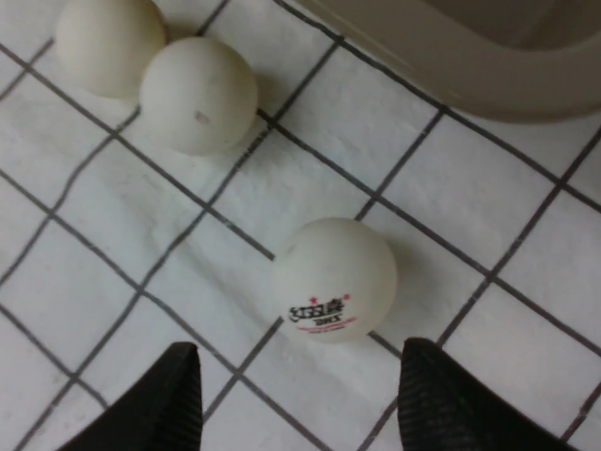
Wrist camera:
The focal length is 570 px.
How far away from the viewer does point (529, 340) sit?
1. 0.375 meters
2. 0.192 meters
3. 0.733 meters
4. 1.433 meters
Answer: 2
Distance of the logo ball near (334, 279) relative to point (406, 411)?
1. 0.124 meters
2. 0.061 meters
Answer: 2
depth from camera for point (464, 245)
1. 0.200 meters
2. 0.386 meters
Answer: 1
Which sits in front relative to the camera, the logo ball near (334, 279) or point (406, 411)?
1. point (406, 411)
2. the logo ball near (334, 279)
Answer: 1
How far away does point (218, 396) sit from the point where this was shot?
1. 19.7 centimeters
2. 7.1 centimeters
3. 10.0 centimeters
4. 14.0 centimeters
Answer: 1
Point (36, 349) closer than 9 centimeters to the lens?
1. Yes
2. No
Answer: 2
